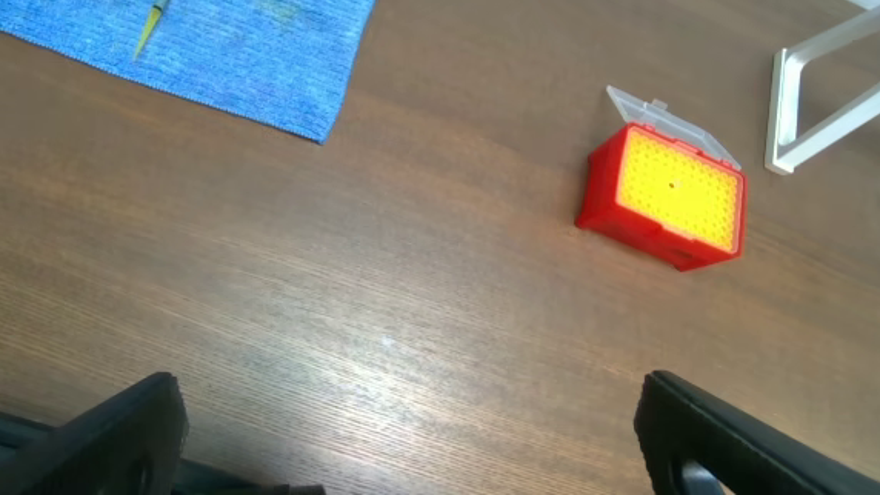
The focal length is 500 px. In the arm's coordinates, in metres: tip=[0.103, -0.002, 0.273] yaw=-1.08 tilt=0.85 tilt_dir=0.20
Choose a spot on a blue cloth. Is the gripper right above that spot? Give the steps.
Blue cloth: pixel (250, 49)
Spot straight below the gripper: (298, 395)
Gap right in the picture ≈ -0.069 m
Gap up in the picture ≈ 0.277 m
Picture right, in the arm's axes = (cos(yaw), sin(yaw)) = (cos(-1.08), sin(-1.08)) = (0.471, -0.882)
Picture up, in the arm's axes = (-sin(yaw), cos(yaw)) = (0.882, 0.471)
Move = gap right * picture right + gap up * picture up = -0.069 * (0.471, -0.882) + 0.277 * (0.882, 0.471) = (0.212, 0.191) m
Goal = tip + move = (0.103, -0.002) + (0.212, 0.191) = (0.315, 0.189) m
Length of the move = sqrt(0.212^2 + 0.191^2) = 0.285 m
Lined up (within 0.02 m)? 0.285 >= 0.02, so no
